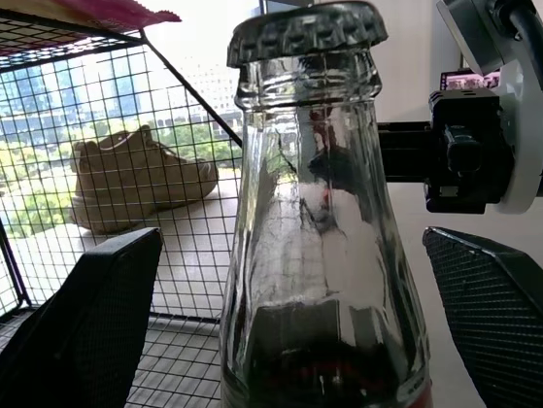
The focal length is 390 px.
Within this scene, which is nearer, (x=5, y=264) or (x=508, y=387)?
(x=508, y=387)

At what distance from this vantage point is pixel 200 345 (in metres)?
0.261

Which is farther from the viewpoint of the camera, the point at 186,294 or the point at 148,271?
the point at 186,294

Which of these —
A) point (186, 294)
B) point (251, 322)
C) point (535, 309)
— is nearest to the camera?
point (535, 309)

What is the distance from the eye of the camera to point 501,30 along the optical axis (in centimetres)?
14.8

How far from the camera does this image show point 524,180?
0.156 m

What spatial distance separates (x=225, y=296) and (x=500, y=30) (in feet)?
0.467

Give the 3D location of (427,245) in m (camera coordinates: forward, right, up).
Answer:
(0.102, 0.041, -0.011)

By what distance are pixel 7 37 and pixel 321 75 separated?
18.7 cm

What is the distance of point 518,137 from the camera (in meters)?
0.152

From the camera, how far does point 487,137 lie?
159 millimetres

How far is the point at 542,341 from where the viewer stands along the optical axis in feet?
0.203

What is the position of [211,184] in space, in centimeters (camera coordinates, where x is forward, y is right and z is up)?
(62.1, -9.8, 3.3)

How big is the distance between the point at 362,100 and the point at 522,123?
10.4 centimetres

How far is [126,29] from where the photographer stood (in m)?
0.202

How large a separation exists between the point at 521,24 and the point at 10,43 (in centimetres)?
23.1

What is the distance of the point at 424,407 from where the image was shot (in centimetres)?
8.5

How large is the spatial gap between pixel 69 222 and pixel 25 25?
0.387m

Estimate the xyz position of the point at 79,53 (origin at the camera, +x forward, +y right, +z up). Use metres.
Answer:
(0.241, -0.123, 0.096)

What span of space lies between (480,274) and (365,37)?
5.1 centimetres

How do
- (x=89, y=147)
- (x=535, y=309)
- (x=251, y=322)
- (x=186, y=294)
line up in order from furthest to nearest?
(x=89, y=147)
(x=186, y=294)
(x=251, y=322)
(x=535, y=309)

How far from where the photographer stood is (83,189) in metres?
0.474

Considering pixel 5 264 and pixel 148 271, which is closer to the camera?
pixel 148 271
